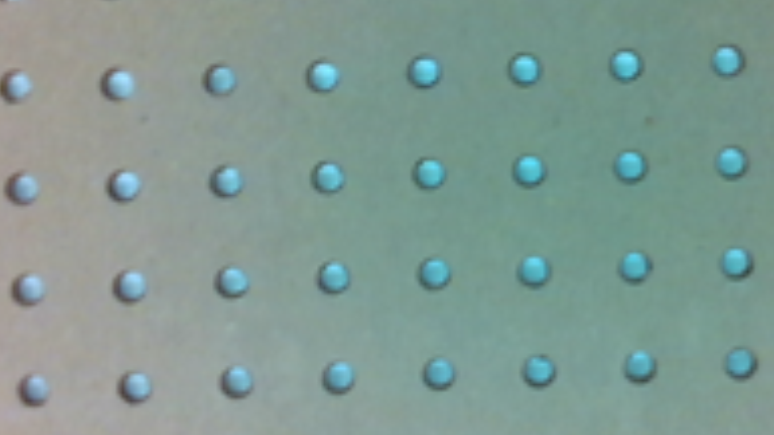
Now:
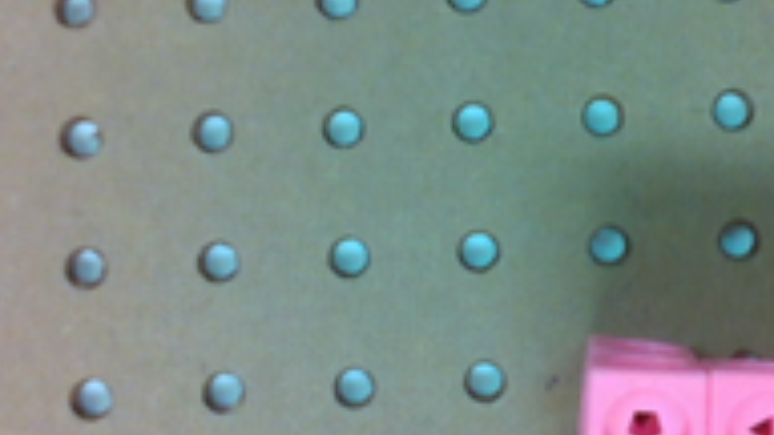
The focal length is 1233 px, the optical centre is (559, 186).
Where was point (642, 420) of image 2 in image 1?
out of view
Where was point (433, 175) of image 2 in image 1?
out of view
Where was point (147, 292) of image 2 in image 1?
out of view
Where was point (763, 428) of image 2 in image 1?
out of view
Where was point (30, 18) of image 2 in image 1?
out of view
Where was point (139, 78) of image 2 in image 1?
out of view
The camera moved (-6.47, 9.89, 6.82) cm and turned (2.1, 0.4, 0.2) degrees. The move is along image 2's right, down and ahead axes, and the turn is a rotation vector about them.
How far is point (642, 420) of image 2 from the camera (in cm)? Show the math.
In image 1: out of view, so can't triangulate
Depth ≈ 21.2 cm
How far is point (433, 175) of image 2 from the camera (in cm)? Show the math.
In image 1: out of view, so can't triangulate
Depth ≈ 23.9 cm
